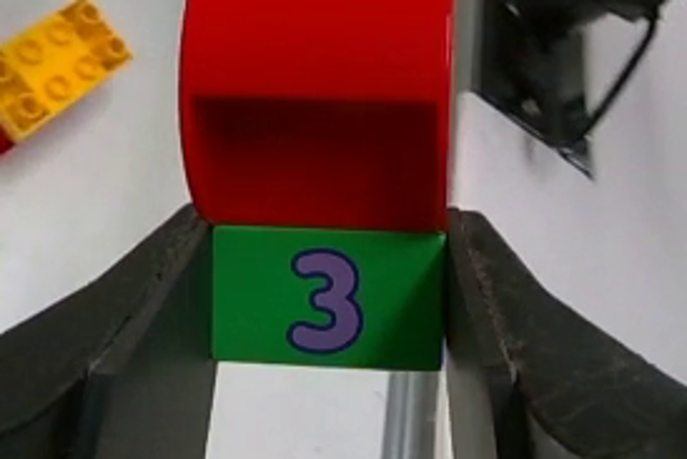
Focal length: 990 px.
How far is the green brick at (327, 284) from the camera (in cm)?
14.1
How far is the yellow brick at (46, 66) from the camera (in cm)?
36.1
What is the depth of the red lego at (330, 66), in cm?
11.5
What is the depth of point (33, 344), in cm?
9.1
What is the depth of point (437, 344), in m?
0.133
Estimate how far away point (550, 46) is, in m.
0.670
